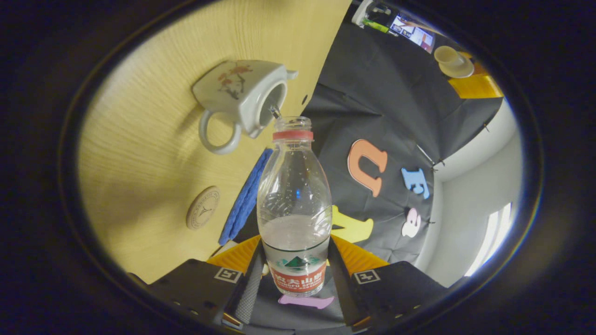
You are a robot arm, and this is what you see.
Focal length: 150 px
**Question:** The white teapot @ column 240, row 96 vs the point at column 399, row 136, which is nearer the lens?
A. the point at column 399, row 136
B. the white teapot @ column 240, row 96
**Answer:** B

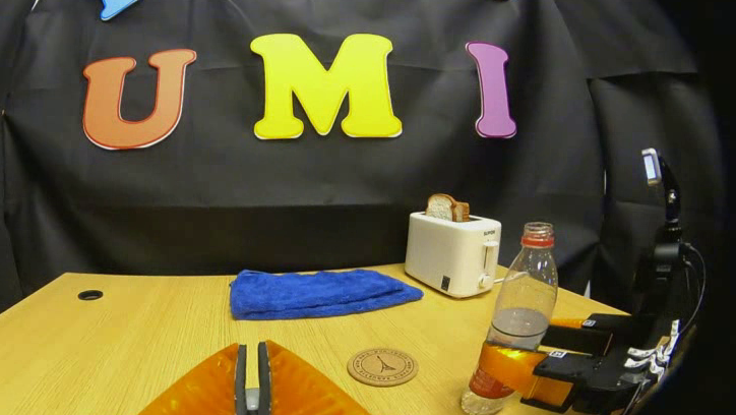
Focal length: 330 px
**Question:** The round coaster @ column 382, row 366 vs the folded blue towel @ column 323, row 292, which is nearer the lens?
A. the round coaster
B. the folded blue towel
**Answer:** A

